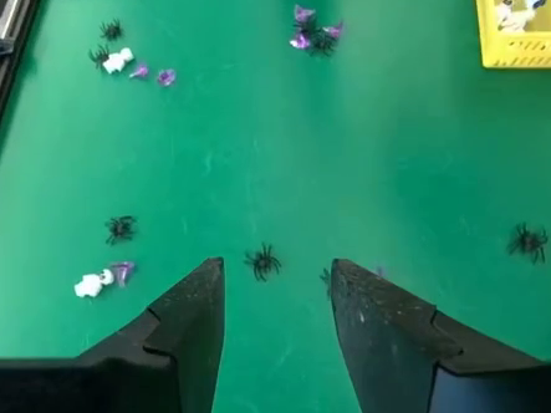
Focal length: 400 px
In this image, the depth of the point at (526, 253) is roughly 34 cm.
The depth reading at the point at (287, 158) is 40 cm.
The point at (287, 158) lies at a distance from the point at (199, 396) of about 33 cm.
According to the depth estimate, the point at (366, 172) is 38 cm from the camera.
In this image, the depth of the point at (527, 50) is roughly 39 cm.
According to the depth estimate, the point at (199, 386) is 7 cm from the camera.
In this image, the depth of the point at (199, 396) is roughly 7 cm.
